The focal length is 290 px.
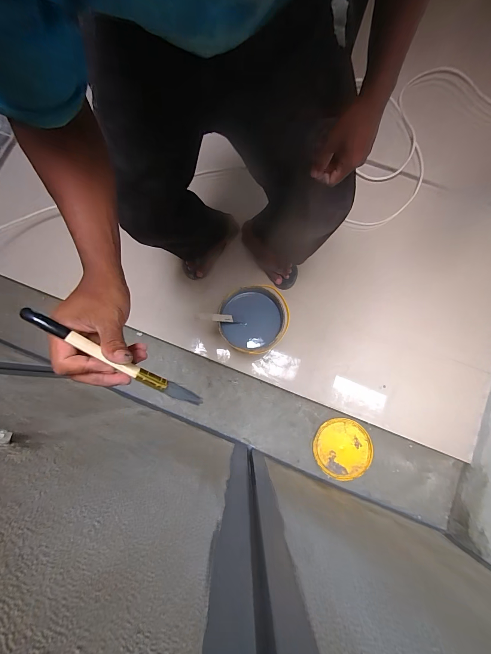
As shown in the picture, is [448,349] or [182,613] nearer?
[182,613]

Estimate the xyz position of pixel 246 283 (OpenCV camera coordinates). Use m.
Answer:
(0.004, -0.153, 1.015)

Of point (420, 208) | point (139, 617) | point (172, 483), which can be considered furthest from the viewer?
point (420, 208)

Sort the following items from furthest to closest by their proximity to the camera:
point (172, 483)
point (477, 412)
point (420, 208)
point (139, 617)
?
point (420, 208), point (477, 412), point (172, 483), point (139, 617)

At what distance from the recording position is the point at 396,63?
379 millimetres

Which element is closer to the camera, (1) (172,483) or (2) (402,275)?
(1) (172,483)

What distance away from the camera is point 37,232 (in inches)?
45.03

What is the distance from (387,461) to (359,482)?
112 mm

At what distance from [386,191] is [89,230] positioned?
3.540 feet

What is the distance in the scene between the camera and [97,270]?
0.304 m

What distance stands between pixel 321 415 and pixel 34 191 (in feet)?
4.559

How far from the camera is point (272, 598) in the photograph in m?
0.273

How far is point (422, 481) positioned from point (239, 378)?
658mm

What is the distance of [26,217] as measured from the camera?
1.125 m

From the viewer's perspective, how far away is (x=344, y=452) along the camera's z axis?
0.909 metres

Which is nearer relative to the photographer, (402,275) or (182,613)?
(182,613)

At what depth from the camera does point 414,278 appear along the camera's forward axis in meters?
1.029

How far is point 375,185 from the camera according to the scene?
1.069 m

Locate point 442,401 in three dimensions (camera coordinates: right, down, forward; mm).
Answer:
(627, 240, 915)

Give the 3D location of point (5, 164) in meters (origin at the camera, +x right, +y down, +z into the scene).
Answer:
(-0.903, -0.608, 1.079)

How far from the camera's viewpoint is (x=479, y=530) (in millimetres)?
770

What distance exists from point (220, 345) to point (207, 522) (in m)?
0.642

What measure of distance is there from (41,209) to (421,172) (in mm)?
1467
